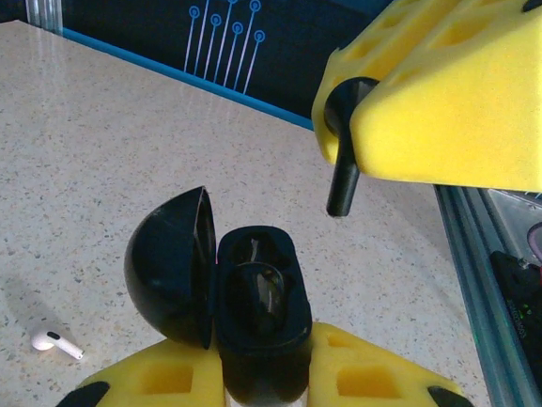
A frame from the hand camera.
How far does the camera sit from the case at 256,315? -> 0.068 m
How far are the case at 256,315 and point 55,162 from each other? -> 0.350 m
What's the camera's distance to the pale earbud at 55,344? -> 0.208 m
Figure out the depth difference between point 286,25 and the closer dark earbud at 343,179 -> 0.476 m
Okay, point 469,281 versus point 277,96: which one's closer to the camera? -> point 469,281
I'd like the distance from the camera to point 55,162. -> 0.346 m
point 429,264 further than 0.2 m from cam -> yes
Relative to the camera, is point 308,96 nearer than point 79,129? -> no
